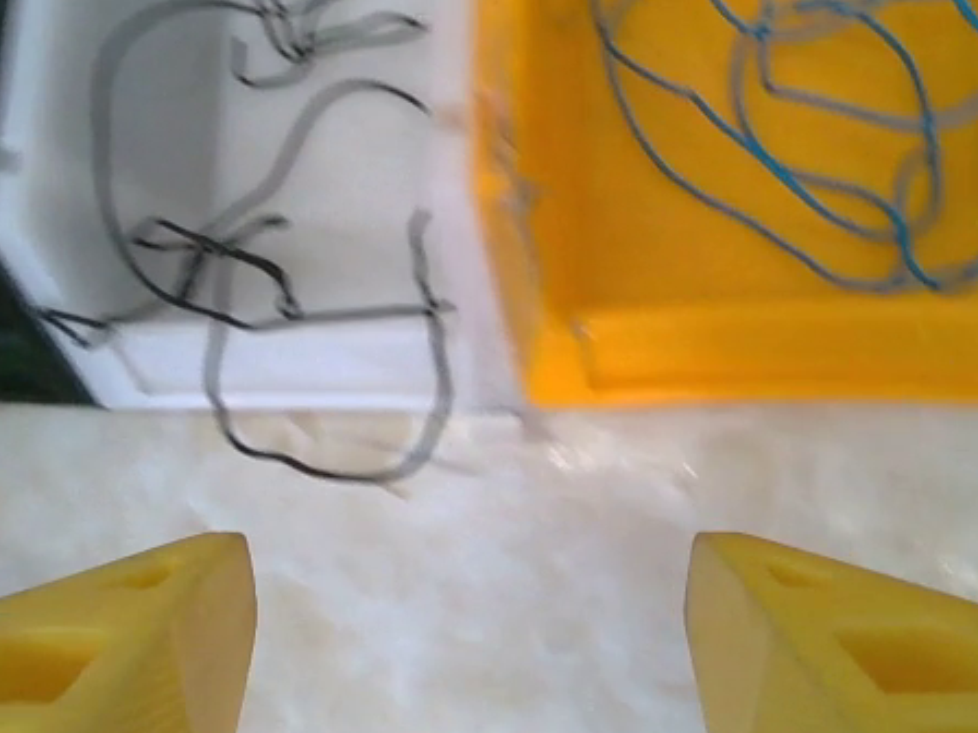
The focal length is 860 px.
Q: Which way should the camera turn, right or left, for the yellow bin at pixel (815, 341) to still be visible after whatever is at the centre of the current view has left the frame?
A: right
Q: Suppose a sheet of paper hides the photo's right half. Would most of the yellow bin at pixel (815, 341) be hidden?
A: yes
